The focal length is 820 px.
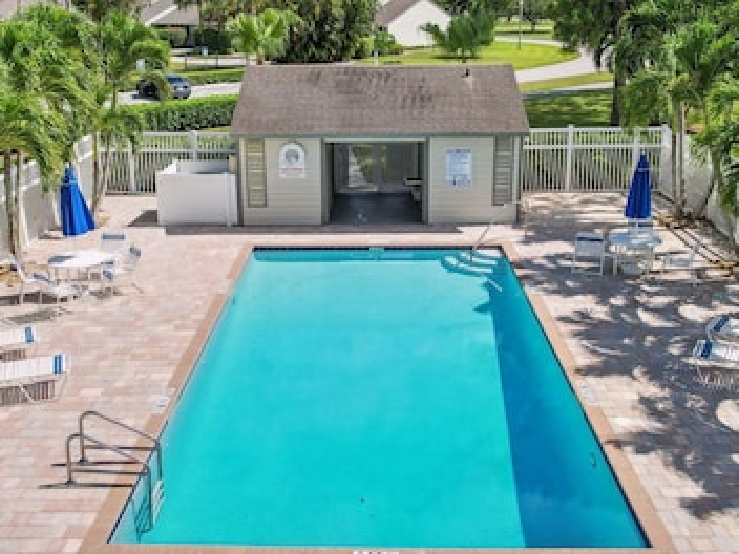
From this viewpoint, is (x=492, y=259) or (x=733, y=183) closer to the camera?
(x=733, y=183)

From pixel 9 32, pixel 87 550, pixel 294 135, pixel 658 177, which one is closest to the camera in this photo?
pixel 87 550

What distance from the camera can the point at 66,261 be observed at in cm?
1462

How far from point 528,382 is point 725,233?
8.35 metres

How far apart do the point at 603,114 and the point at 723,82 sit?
74.3 feet

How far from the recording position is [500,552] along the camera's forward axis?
7457 millimetres

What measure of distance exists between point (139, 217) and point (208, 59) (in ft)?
178

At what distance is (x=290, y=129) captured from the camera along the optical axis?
18.7 m

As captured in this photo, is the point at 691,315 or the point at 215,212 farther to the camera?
the point at 215,212

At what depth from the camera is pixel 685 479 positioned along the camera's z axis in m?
8.56

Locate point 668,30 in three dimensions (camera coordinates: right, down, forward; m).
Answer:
(7.17, -5.91, 19.67)

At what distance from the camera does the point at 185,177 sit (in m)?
19.2

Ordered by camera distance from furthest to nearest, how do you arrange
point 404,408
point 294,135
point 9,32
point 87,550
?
point 294,135 → point 9,32 → point 404,408 → point 87,550

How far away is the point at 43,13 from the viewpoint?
1906 cm

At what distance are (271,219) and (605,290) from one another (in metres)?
8.29

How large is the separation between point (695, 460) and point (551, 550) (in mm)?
2423

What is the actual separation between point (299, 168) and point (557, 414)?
10.1 meters

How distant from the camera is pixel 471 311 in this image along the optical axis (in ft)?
48.7

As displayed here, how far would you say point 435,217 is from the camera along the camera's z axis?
19.6m

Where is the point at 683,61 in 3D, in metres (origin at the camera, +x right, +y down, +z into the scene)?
(6.26, -4.29, 16.36)

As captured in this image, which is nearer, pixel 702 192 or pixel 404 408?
pixel 404 408

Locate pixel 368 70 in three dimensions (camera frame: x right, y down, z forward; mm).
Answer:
(-24, -5143, 20414)

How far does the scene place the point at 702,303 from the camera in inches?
548
